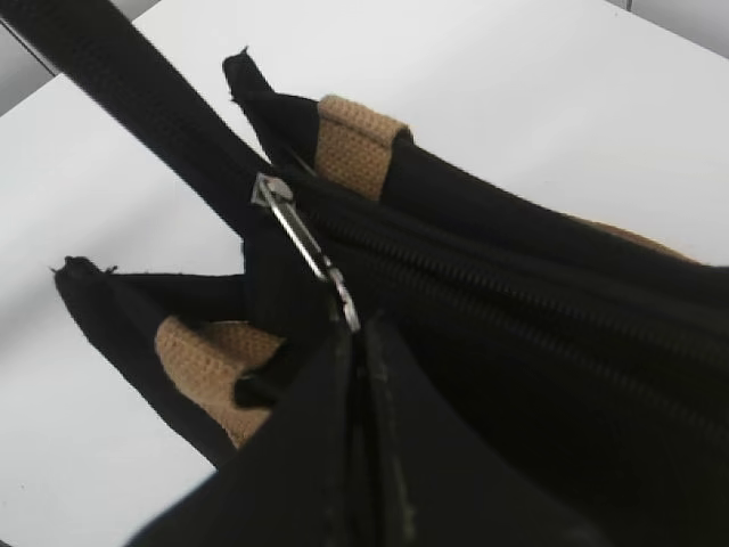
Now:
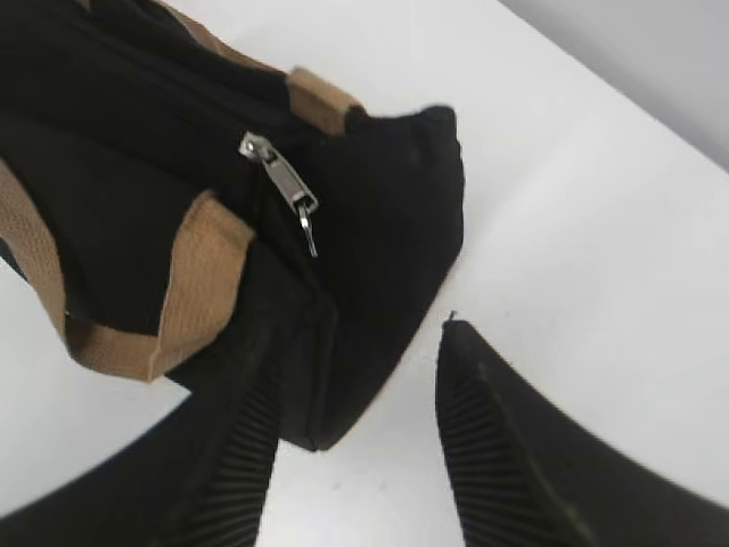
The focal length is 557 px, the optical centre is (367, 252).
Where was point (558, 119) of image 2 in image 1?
out of view
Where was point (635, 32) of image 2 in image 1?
out of view
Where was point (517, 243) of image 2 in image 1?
out of view
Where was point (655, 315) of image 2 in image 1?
out of view
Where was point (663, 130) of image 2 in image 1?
out of view
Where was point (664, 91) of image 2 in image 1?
out of view
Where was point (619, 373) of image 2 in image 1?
out of view
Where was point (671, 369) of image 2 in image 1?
out of view
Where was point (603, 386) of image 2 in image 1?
out of view
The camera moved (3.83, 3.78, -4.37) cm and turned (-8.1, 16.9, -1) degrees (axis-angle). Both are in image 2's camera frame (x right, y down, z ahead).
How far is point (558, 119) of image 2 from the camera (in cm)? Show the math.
Same point in image 1: out of view, so can't triangulate
Depth ≈ 39.0 cm
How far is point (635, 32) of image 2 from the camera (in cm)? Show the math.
Same point in image 1: out of view, so can't triangulate
Depth ≈ 39.5 cm
